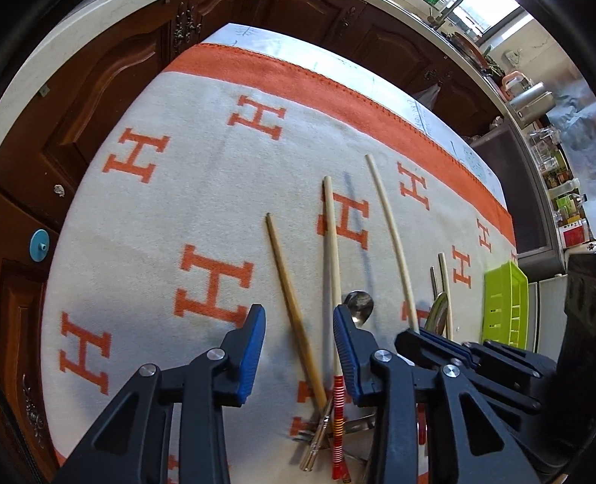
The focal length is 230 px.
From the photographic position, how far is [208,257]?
13.9 centimetres

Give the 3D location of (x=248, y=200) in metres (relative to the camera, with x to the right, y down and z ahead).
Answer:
(-0.034, -0.029, 0.159)

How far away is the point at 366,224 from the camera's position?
190mm

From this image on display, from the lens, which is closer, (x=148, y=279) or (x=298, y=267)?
(x=148, y=279)

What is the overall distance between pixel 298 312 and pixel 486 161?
3.533 feet

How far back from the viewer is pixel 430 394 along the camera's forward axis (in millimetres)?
59

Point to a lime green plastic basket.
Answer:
(505,303)

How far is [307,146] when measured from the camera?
19.1cm

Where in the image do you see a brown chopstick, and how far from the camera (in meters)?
(288, 296), 0.148 meters

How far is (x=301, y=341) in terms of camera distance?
0.144 meters

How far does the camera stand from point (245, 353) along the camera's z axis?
7.8cm

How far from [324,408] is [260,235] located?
13.0 cm

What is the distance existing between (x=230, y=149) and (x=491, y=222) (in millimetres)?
416

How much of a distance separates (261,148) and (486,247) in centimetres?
34.7

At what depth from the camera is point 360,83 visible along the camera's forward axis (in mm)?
268

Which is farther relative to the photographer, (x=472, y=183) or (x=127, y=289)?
(x=472, y=183)

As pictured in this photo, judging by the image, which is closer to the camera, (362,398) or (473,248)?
(362,398)

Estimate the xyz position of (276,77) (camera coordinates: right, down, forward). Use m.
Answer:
(-0.023, -0.180, 0.207)

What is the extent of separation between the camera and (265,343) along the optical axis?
13.7cm
